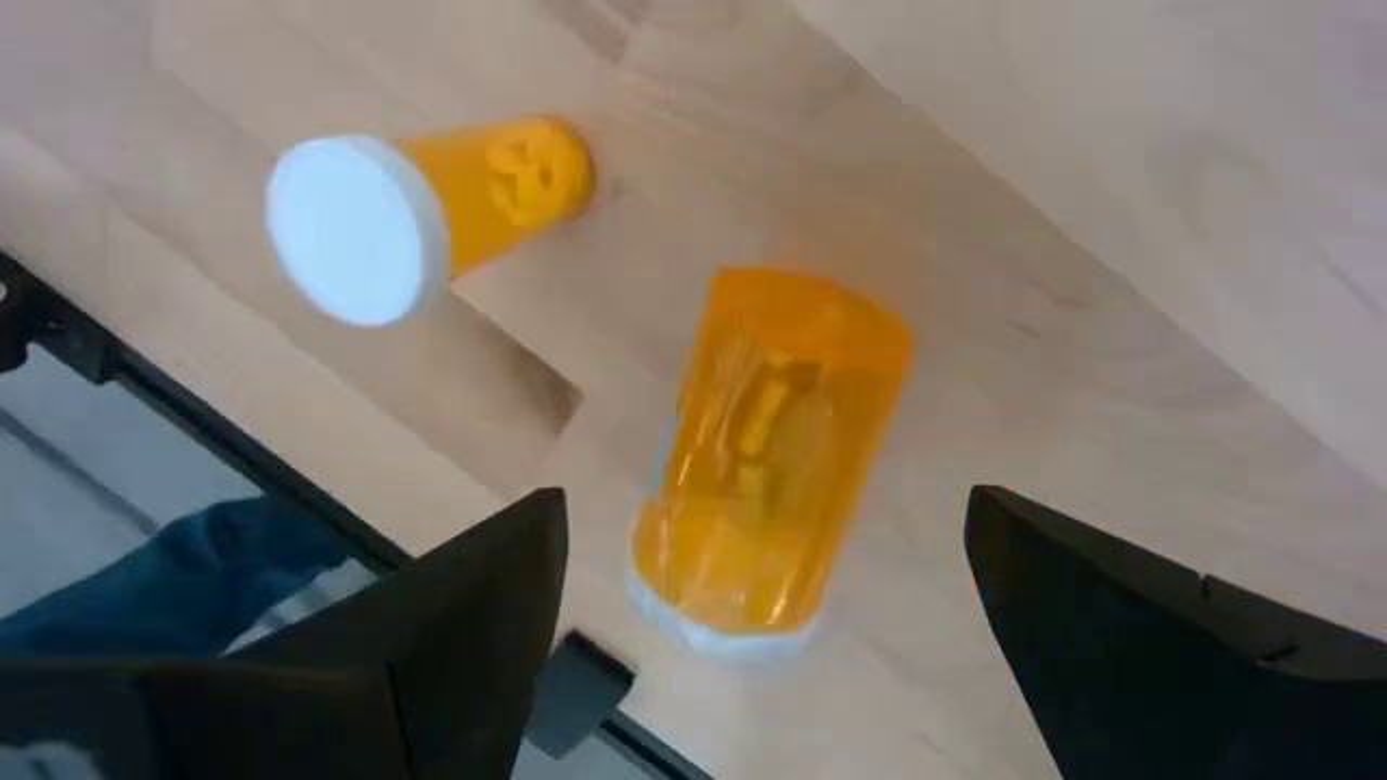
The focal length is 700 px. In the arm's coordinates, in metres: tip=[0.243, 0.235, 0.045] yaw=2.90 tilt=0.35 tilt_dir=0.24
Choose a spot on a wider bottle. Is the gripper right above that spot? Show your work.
Wider bottle: pixel (770, 458)
Where the gripper would land: (787, 451)
Gap right in the picture ≈ -0.003 m
Gap up in the picture ≈ -0.002 m
Picture right, in the arm's axes = (cos(yaw), sin(yaw)) = (cos(2.90), sin(2.90)) = (-0.971, 0.239)
Picture up, in the arm's axes = (-sin(yaw), cos(yaw)) = (-0.239, -0.971)
Move = gap right × picture right + gap up × picture up = -0.003 × (-0.971, 0.239) + (-0.002) × (-0.239, -0.971) = (0.003, 0.001) m
Goal = tip + move = (0.243, 0.235) + (0.003, 0.001) = (0.246, 0.236) m
Distance to move = √(0.003² + 0.001²) = 0.003 m
Lined up (within 0.02 m)? 0.003 < 0.02, so yes
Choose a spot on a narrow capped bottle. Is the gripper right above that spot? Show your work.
Narrow capped bottle: pixel (415, 206)
Where the gripper would land: (787, 451)
Gap right in the picture ≈ -0.047 m
Gap up in the picture ≈ 0.046 m
Picture right, in the arm's axes = (cos(yaw), sin(yaw)) = (cos(2.90), sin(2.90)) = (-0.971, 0.239)
Picture up, in the arm's axes = (-sin(yaw), cos(yaw)) = (-0.239, -0.971)
Move = gap right × picture right + gap up × picture up = -0.047 × (-0.971, 0.239) + 0.046 × (-0.239, -0.971) = (0.035, -0.056) m
Goal = tip + move = (0.243, 0.235) + (0.035, -0.056) = (0.278, 0.179) m
Distance to move = √(0.035² + (-0.056)²) = 0.066 m
Lined up (within 0.02 m)? 0.066 ≥ 0.02, so no
